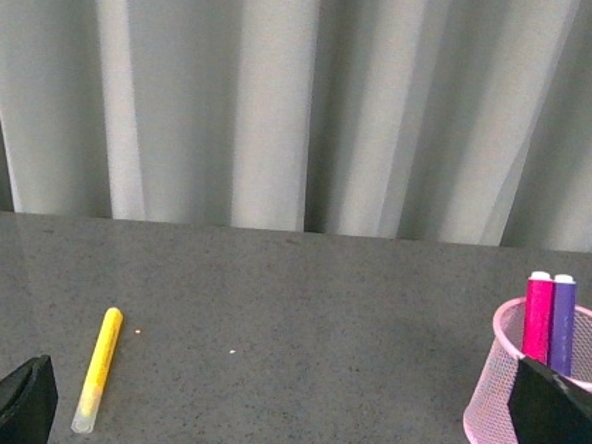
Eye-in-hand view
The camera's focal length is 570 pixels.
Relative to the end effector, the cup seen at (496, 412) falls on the right.
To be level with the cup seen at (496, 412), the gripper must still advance 0.202 meters.
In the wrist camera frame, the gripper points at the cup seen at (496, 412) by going down.
